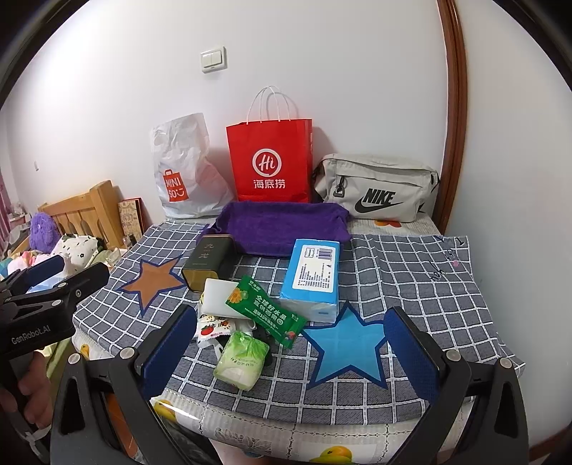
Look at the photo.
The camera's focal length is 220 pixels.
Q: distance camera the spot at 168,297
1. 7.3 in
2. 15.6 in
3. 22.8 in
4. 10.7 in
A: 2.
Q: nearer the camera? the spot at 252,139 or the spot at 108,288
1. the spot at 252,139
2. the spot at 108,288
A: 2.
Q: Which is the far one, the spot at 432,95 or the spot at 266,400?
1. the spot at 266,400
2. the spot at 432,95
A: 2.
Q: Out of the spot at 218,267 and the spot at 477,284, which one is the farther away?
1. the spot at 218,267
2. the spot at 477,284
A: 2.
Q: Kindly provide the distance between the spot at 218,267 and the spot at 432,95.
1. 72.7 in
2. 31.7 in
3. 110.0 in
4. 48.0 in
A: 2.
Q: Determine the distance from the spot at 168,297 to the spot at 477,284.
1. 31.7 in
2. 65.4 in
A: 1.
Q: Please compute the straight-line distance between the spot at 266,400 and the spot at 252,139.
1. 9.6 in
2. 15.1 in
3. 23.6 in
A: 3.
